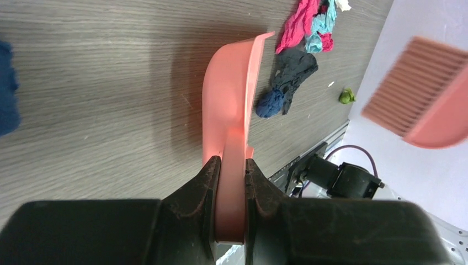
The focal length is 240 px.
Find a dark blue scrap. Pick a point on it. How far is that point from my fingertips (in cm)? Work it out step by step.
Where the fingertips would meet: at (230, 162), depth ~ 14.9 cm
Dark blue scrap: at (10, 120), depth ~ 10.4 cm
Ahead = object depth - fingertip depth = 10.4 - 14.9 = -4.5 cm
Right of the fingertips ~ -9.6 cm
Down from the fingertips ~ -2.4 cm
Straight-line distance = sqrt(ahead**2 + right**2 + down**2) = sqrt((-4.5)**2 + (-9.6)**2 + (-2.4)**2) = 10.9 cm
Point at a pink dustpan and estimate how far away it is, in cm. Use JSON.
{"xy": [231, 74], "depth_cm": 15.5}
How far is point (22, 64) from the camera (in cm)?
11.1
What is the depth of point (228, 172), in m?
0.113
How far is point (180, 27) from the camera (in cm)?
16.7
